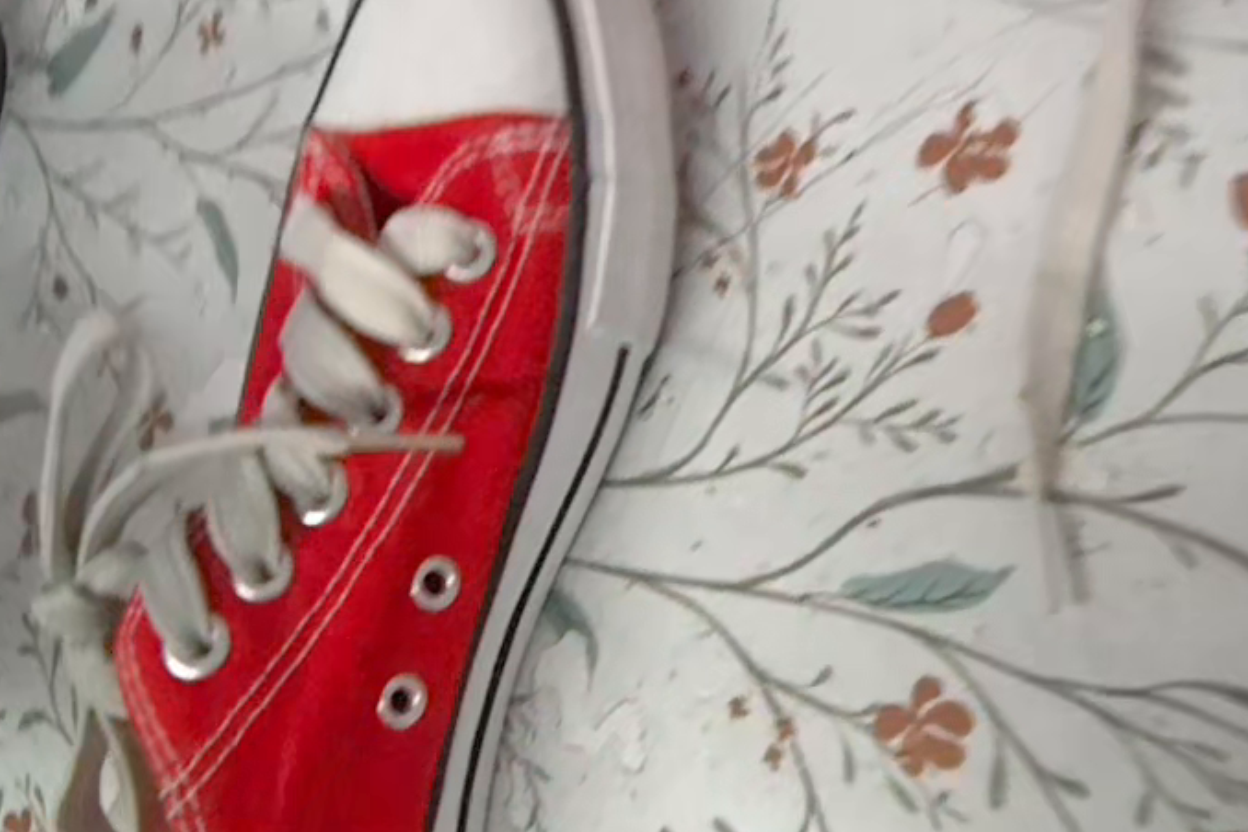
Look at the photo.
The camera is 20.5 cm above the tabletop.
